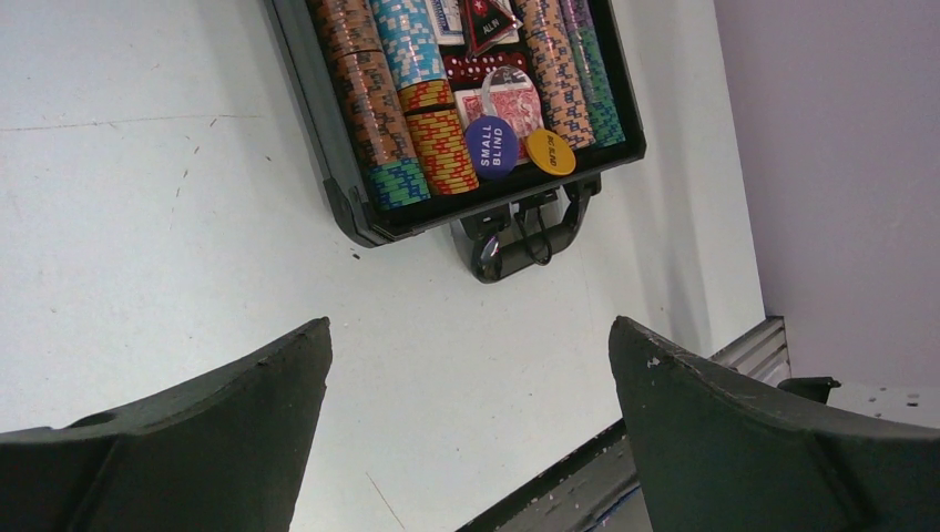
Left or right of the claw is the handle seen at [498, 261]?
Right
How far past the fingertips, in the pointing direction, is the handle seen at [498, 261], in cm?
16.2 centimetres
